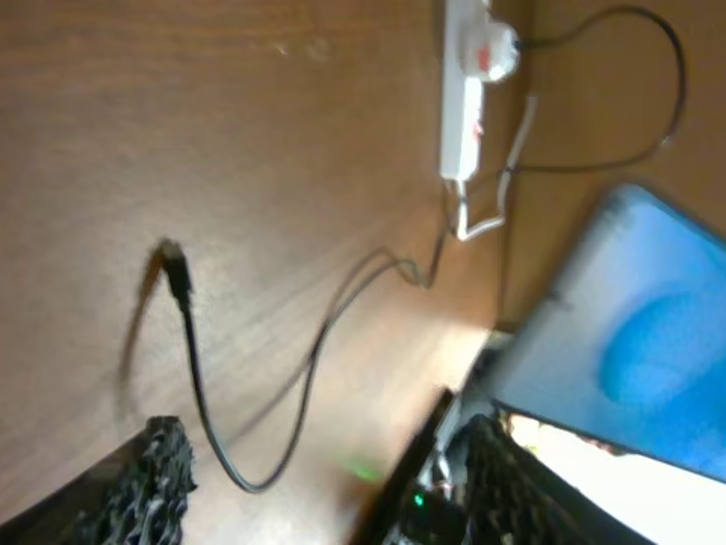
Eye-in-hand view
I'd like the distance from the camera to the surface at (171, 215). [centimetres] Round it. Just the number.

22

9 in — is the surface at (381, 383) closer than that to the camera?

No

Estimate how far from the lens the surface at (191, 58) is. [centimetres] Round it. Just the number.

22

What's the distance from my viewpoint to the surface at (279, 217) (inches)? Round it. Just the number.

12

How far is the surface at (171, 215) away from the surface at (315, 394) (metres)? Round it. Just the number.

0.20

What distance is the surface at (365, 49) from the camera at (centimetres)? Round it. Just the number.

35

